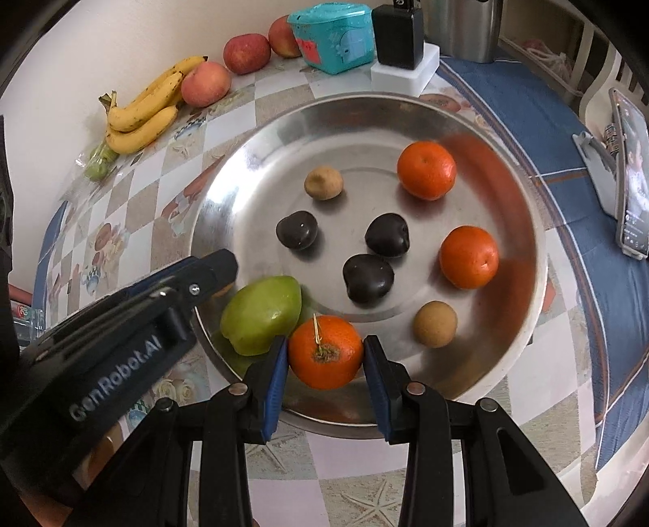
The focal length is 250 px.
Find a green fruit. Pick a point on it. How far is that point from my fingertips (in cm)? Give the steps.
Where the fingertips would meet: at (325, 347), depth ~ 12.9 cm
Green fruit: at (264, 310), depth ~ 12.6 cm
Forward = object depth - fingertip depth = 12.6 - 12.9 = -0.3 cm
Right of the fingertips ~ -3.1 cm
Down from the fingertips ~ -2.0 cm
Total distance = sqrt(forward**2 + right**2 + down**2) = sqrt((-0.3)**2 + (-3.1)**2 + (-2.0)**2) = 3.7 cm
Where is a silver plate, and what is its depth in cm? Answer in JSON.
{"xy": [359, 134], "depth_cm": 17.6}
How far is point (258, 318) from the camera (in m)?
0.125
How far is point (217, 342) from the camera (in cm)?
13.2
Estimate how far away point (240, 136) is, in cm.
21.6
